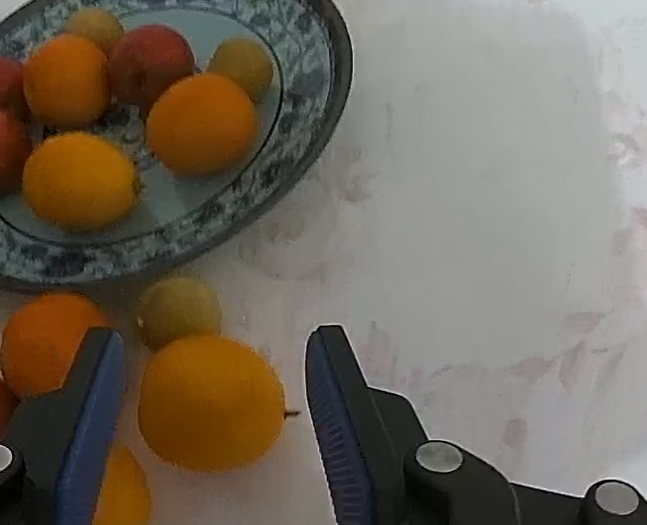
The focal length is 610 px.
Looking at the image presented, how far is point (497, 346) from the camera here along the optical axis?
0.537 ft

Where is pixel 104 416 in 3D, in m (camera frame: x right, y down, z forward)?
(-0.035, 0.026, 0.095)

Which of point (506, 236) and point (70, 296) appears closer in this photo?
point (70, 296)

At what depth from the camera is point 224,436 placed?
0.446 feet

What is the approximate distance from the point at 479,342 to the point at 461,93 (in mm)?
94

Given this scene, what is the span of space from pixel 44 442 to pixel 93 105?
0.497 ft

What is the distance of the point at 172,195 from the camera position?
0.194 meters

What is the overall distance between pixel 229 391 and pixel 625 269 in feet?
0.392

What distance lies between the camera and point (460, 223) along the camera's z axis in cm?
18.5

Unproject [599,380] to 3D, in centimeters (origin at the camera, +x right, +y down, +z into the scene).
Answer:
(7.7, 3.4, 15.4)

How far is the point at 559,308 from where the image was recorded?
16.6cm

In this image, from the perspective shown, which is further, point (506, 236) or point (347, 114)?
point (347, 114)

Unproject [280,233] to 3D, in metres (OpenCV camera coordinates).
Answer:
(-0.014, -0.009, 0.190)

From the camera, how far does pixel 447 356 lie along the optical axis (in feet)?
0.540

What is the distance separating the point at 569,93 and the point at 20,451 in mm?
204

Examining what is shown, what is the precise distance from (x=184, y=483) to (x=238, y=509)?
0.017 meters

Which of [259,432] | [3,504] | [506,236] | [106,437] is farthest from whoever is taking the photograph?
[506,236]

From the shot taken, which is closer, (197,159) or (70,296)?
(70,296)

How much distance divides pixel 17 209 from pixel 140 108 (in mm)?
58

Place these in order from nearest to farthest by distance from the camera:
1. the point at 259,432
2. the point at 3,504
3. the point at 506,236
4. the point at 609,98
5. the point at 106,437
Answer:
the point at 3,504
the point at 106,437
the point at 259,432
the point at 506,236
the point at 609,98

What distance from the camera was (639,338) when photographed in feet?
0.516

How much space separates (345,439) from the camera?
9.3 centimetres

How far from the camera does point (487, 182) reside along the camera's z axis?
0.626 feet
